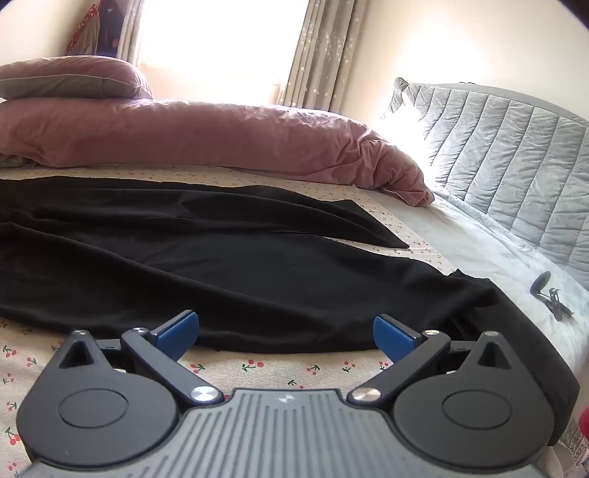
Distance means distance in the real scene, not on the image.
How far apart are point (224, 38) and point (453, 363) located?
9.059 ft

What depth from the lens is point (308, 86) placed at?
221.8 centimetres

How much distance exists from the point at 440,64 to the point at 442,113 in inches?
18.06

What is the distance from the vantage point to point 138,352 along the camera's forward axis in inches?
2.83

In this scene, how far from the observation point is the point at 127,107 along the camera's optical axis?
20.59 inches

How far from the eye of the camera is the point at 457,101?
1.121 meters

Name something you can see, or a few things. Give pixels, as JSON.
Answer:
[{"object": "small black clip", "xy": [552, 294]}, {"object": "pants", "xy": [220, 265]}]

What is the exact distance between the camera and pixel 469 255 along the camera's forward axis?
55.7cm

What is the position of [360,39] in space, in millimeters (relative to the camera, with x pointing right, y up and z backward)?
(729, 2096, -2034)

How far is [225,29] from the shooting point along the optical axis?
6.067 ft

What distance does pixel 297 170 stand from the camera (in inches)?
31.17

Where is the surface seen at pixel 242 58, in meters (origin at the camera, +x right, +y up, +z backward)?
(-0.395, 1.773, -2.028)

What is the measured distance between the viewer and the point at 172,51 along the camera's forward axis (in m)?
1.844

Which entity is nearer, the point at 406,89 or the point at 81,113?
the point at 81,113

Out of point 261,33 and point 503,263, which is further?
point 261,33

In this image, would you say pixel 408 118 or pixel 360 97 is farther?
pixel 360 97

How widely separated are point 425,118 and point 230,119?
4.126ft

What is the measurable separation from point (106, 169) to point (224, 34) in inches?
88.59
